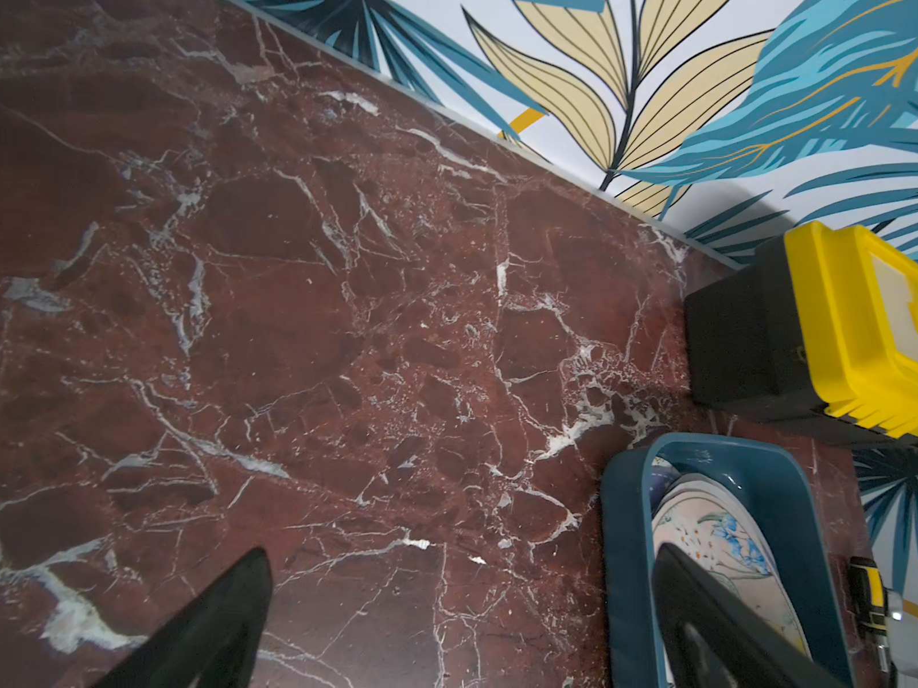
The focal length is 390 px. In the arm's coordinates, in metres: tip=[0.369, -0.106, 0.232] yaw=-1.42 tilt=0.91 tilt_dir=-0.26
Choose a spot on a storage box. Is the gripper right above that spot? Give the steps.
Storage box: at (627, 566)
Spot straight below the gripper: (322, 513)
Gap right in the picture ≈ 0.239 m
Gap up in the picture ≈ -0.041 m
Picture right, in the arm's axes = (cos(yaw), sin(yaw)) = (cos(-1.42), sin(-1.42)) = (0.150, -0.989)
Picture up, in the arm's axes = (-sin(yaw), cos(yaw)) = (0.989, 0.150)
Move = gap right × picture right + gap up × picture up = 0.239 × (0.150, -0.989) + (-0.041) × (0.989, 0.150) = (-0.005, -0.243) m
Goal = tip + move = (0.369, -0.106) + (-0.005, -0.243) = (0.364, -0.349) m
Length of the move = √((-0.005)² + (-0.243)²) = 0.243 m
Lined up (within 0.02 m)? 0.243 ≥ 0.02, so no
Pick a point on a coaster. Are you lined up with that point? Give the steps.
Coaster: at (704, 531)
Spot straight below the gripper: (322, 513)
Gap right in the picture ≈ 0.358 m
Gap up in the picture ≈ -0.023 m
Picture right, in the arm's axes = (cos(yaw), sin(yaw)) = (cos(-1.42), sin(-1.42)) = (0.150, -0.989)
Picture up, in the arm's axes = (-sin(yaw), cos(yaw)) = (0.989, 0.150)
Move = gap right × picture right + gap up × picture up = 0.358 × (0.150, -0.989) + (-0.023) × (0.989, 0.150) = (0.031, -0.358) m
Goal = tip + move = (0.369, -0.106) + (0.031, -0.358) = (0.400, -0.464) m
Length of the move = √(0.031² + (-0.358)²) = 0.359 m
Lined up (within 0.02 m)? 0.359 ≥ 0.02, so no
